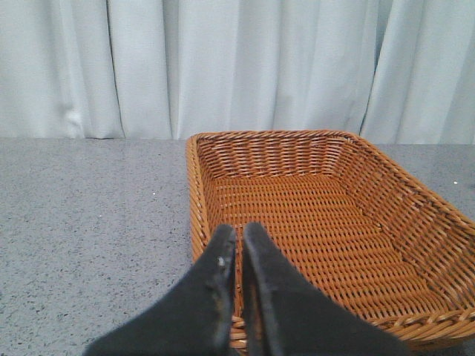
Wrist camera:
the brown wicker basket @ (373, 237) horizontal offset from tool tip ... Right: 15cm.
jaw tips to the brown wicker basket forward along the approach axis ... 24cm.
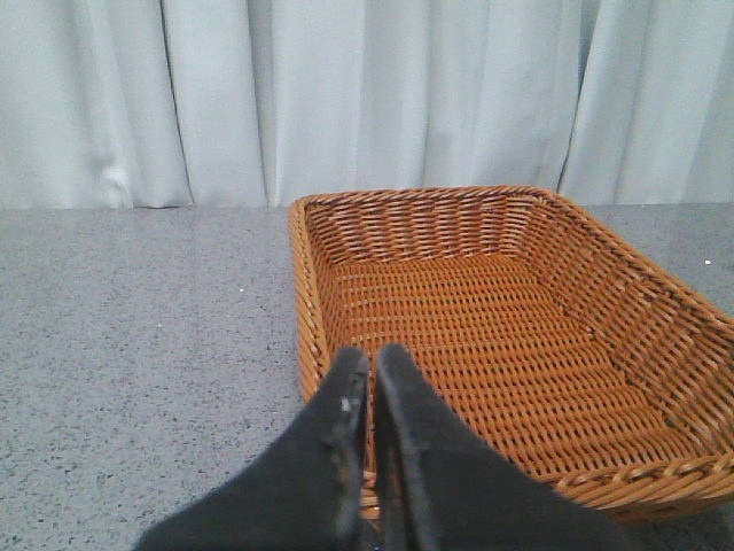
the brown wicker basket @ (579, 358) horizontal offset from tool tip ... Right: 14cm.
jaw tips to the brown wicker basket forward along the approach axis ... 23cm.
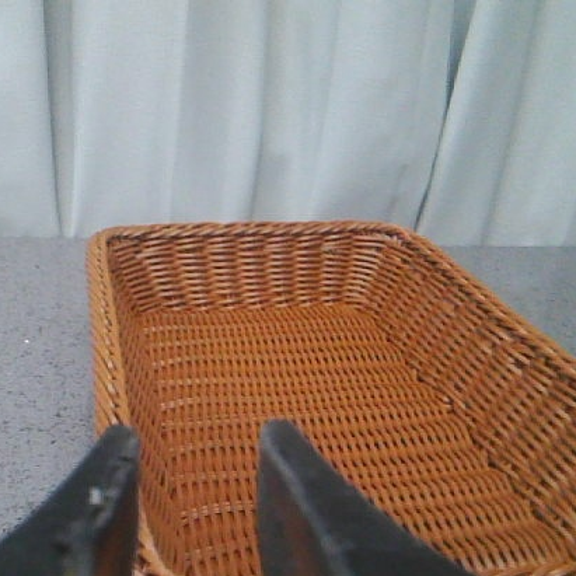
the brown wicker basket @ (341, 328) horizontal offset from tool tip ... Right: 11cm.
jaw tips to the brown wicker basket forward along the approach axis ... 35cm.
